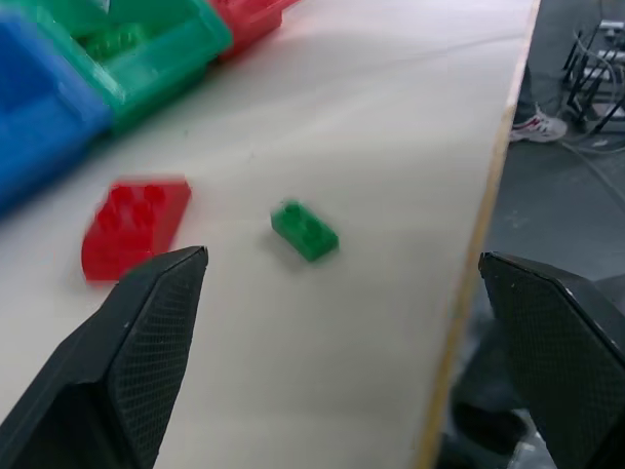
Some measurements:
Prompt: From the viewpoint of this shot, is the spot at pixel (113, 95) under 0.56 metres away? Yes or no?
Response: Yes

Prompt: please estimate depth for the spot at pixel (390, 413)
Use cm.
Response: About 12.7 centimetres

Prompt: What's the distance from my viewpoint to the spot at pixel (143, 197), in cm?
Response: About 19.1 centimetres

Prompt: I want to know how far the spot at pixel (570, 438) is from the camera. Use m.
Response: About 0.068 metres

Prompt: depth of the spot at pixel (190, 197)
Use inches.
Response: About 8.9 inches

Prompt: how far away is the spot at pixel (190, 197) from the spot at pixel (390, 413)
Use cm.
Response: About 15.6 centimetres

